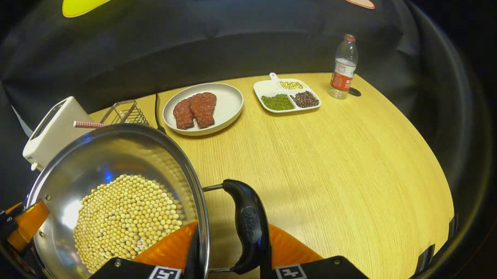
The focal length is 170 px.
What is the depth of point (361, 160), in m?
0.278
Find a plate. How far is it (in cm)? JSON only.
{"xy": [229, 95], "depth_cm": 45.6}
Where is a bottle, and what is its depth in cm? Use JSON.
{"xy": [348, 54], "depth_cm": 29.2}
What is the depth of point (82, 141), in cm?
18.2
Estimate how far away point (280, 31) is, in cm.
37.8
